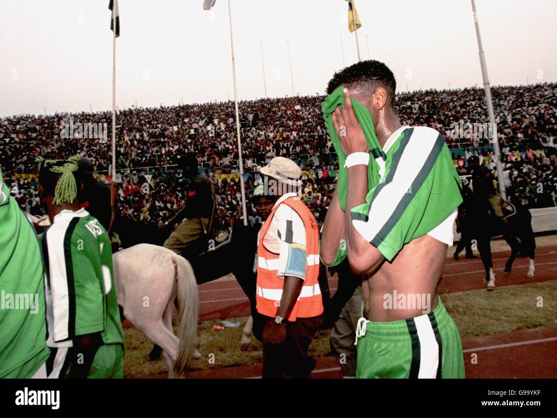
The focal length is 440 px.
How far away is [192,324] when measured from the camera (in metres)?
4.64

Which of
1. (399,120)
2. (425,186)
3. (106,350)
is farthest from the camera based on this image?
(106,350)

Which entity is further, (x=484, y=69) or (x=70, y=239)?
(x=484, y=69)

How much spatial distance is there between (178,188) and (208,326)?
1087cm

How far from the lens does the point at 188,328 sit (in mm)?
4592

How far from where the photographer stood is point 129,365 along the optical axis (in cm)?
539

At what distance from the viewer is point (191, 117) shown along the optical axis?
3162 centimetres

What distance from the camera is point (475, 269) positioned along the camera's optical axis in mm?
10562

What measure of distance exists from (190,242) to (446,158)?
16.6ft

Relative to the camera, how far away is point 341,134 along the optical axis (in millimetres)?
1745

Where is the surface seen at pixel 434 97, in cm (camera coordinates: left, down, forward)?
(-1175, -839, 3302)

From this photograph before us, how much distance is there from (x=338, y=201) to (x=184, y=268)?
11.0ft

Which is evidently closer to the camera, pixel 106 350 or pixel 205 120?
pixel 106 350

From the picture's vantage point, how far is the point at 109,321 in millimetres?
2491

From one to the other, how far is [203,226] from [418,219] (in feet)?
16.5

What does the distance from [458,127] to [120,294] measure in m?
22.4

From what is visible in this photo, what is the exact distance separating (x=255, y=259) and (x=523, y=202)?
14.2 meters

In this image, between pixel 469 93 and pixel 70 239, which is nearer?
pixel 70 239

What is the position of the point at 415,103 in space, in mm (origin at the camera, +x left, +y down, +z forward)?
(-9691, -7494, 31062)

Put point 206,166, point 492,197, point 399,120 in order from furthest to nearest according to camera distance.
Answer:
1. point 206,166
2. point 492,197
3. point 399,120

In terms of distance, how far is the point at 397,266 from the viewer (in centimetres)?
165

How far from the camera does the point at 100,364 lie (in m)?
2.29

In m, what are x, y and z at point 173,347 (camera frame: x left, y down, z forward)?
(1.10, 1.45, 4.59)
